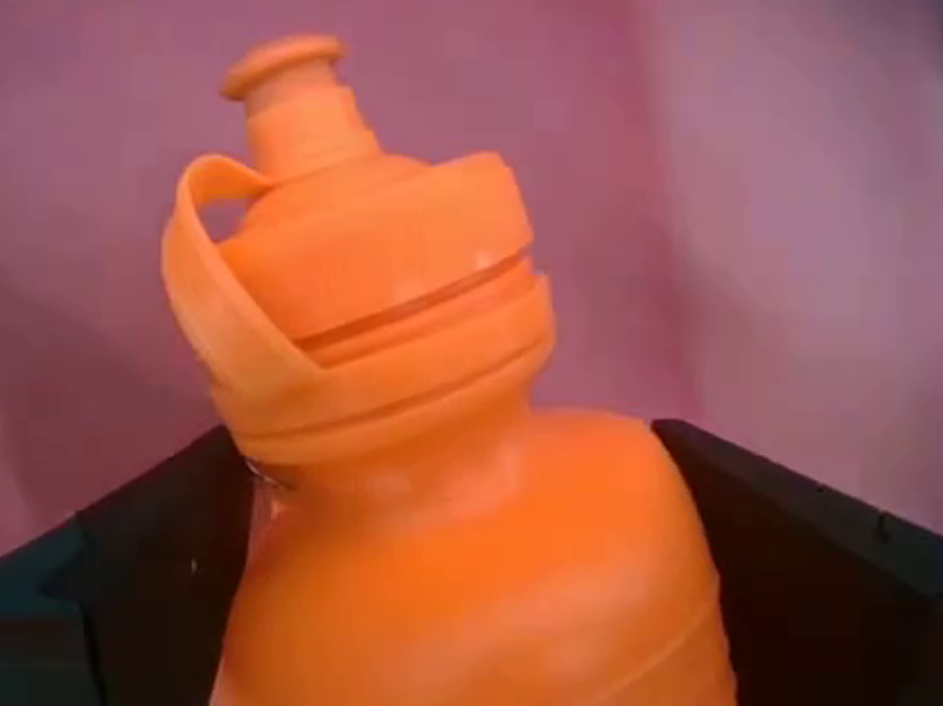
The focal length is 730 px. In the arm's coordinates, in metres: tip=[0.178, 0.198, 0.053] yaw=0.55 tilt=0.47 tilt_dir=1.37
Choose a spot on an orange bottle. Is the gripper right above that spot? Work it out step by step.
Orange bottle: at (413, 434)
Spot straight below the gripper: (462, 455)
Gap right in the picture ≈ -0.016 m
Gap up in the picture ≈ 0.008 m
Picture right, in the arm's axes = (cos(yaw), sin(yaw)) = (cos(0.55), sin(0.55)) = (0.853, 0.523)
Picture up, in the arm's axes = (-sin(yaw), cos(yaw)) = (-0.523, 0.853)
Move = gap right × picture right + gap up × picture up = -0.016 × (0.853, 0.523) + 0.008 × (-0.523, 0.853) = (-0.018, -0.002) m
Goal = tip + move = (0.178, 0.198) + (-0.018, -0.002) = (0.160, 0.196) m
Length of the move = √((-0.018)² + (-0.002)²) = 0.018 m
Lined up (within 0.02 m)? 0.018 < 0.02, so yes
